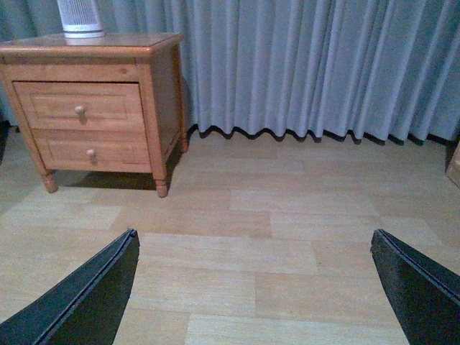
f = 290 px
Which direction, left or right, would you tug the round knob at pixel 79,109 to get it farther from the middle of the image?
Left

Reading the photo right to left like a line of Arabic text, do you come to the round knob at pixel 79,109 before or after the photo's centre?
After

